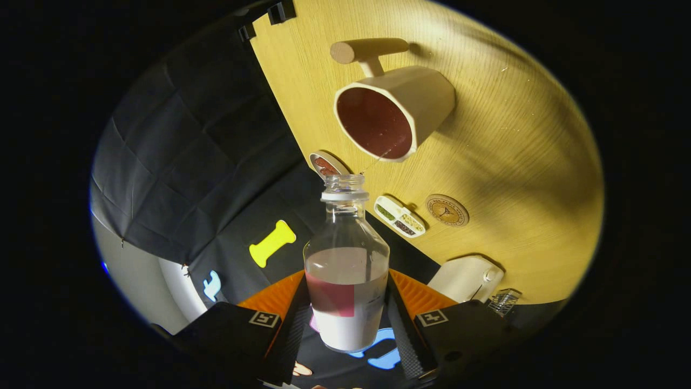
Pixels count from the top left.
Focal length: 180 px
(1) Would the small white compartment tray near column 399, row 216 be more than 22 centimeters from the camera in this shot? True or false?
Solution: true
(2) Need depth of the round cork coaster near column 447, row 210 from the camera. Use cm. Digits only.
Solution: 28
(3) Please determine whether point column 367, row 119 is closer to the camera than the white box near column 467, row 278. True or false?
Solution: true
